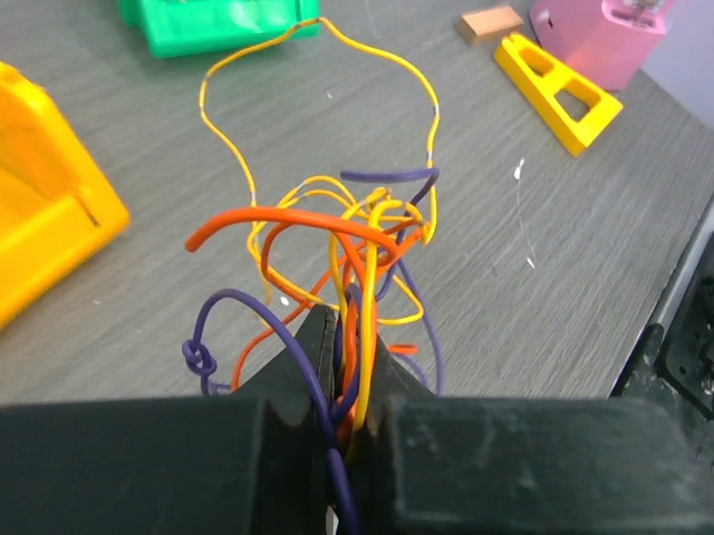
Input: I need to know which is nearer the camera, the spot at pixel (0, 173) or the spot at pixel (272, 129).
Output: spot at pixel (0, 173)
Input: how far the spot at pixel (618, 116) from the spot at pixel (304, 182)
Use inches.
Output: 14.1
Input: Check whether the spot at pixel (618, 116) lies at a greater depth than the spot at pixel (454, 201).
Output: yes
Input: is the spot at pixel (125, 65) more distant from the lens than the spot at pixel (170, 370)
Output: yes
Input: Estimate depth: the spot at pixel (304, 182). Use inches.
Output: 12.6
